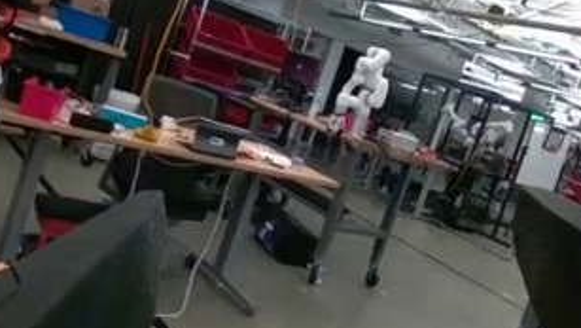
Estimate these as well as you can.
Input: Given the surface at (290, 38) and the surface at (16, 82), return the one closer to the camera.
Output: the surface at (16, 82)
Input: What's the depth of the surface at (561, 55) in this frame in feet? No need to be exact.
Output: 17 ft
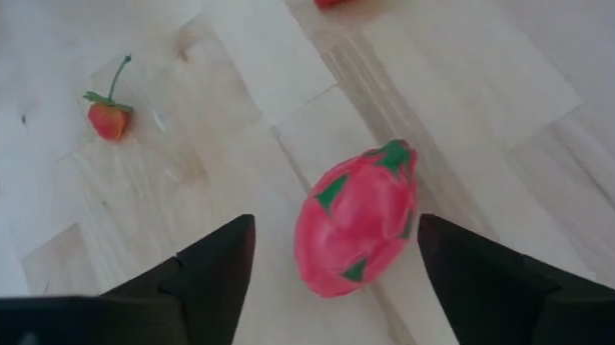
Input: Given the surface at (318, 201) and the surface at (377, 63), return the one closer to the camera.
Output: the surface at (318, 201)
